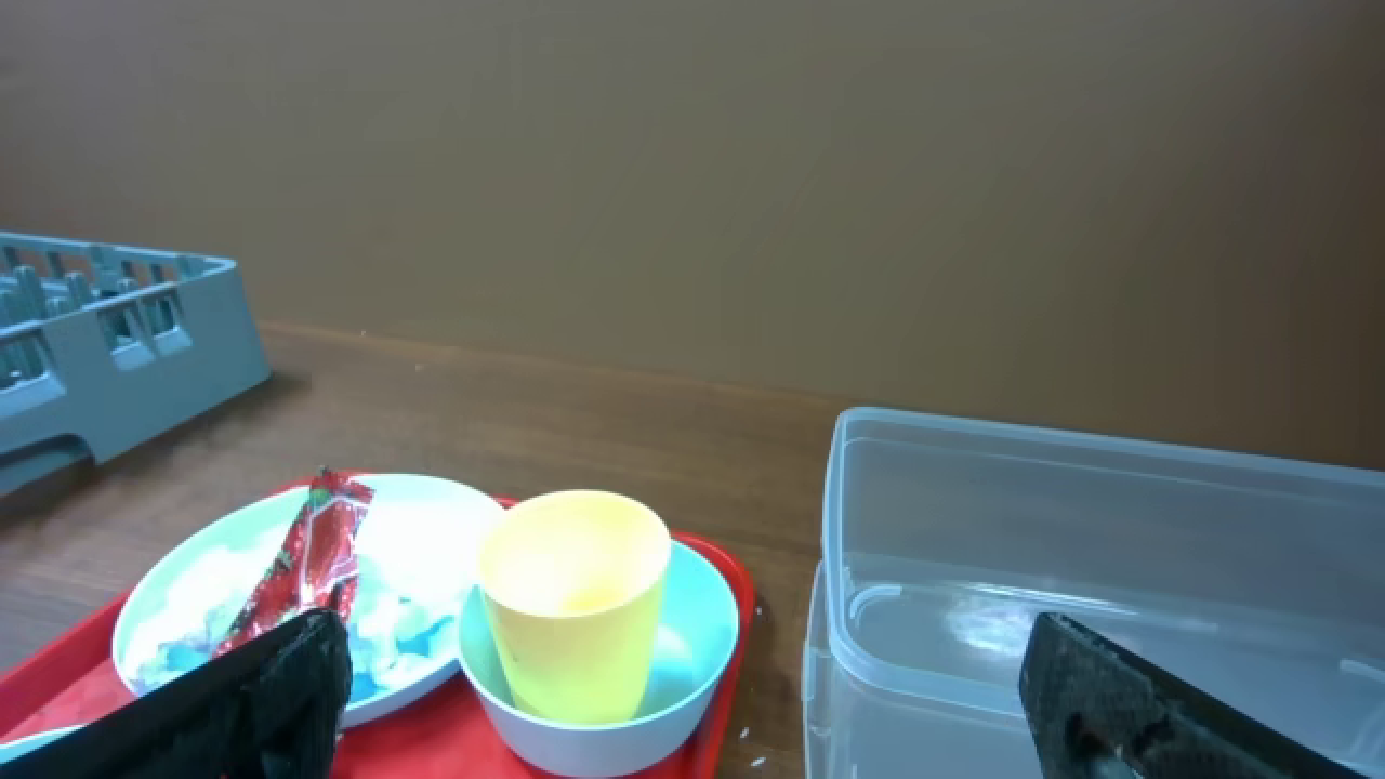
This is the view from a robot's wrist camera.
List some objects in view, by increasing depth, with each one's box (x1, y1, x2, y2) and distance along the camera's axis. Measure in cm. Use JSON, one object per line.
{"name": "yellow cup", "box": [478, 491, 671, 725], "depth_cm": 30.8}
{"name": "red snack wrapper", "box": [216, 467, 374, 656], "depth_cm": 32.6}
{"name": "light blue bowl", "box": [461, 541, 738, 779], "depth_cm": 33.0}
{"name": "clear plastic container", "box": [803, 409, 1385, 779], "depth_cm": 36.1}
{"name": "white plate", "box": [113, 474, 504, 727], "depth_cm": 41.7}
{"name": "gray dish rack", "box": [0, 232, 268, 496], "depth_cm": 47.5}

